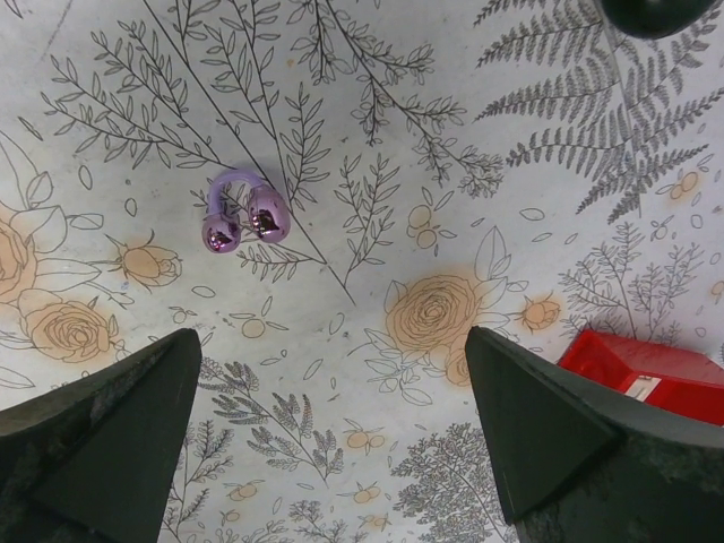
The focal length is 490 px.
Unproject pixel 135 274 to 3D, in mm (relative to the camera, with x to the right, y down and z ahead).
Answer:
(-78, 1, 164)

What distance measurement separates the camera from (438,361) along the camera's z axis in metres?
0.23

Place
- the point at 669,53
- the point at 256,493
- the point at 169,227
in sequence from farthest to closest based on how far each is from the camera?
1. the point at 256,493
2. the point at 669,53
3. the point at 169,227

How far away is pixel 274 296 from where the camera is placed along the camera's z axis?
0.18 metres

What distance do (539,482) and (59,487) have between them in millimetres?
86

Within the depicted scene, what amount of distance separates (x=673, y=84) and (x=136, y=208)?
0.20 m

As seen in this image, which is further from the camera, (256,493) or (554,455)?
(256,493)

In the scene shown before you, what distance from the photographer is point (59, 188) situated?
143 mm

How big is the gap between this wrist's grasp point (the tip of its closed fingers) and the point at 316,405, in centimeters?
8.4

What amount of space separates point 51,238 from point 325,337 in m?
0.11

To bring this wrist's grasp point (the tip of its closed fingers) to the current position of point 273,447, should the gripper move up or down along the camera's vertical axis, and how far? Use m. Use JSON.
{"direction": "down", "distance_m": 0.063}

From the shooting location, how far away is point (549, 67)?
0.17 meters

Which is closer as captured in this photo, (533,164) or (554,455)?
(554,455)

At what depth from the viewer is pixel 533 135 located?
184 mm

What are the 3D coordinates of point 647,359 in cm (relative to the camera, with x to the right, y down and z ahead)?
(13.7, 4.2, 24.2)

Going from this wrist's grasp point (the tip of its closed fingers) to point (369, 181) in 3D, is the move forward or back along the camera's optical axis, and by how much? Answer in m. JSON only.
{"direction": "forward", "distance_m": 0.024}

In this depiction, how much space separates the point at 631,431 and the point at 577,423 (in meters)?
0.01

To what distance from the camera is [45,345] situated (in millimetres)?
167

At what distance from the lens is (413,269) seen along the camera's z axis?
0.650 ft

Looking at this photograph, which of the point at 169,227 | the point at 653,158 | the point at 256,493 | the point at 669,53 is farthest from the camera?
the point at 256,493

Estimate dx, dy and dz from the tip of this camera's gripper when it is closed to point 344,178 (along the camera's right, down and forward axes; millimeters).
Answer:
(3, -52, 21)

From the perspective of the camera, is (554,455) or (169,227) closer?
(554,455)

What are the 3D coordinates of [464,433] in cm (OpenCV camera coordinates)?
(5.4, 8.7, 26.4)

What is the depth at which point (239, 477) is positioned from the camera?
0.756 feet

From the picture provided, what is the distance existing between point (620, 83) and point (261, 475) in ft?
0.74

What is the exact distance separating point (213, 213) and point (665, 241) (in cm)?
20.4

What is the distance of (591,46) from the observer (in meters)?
0.17
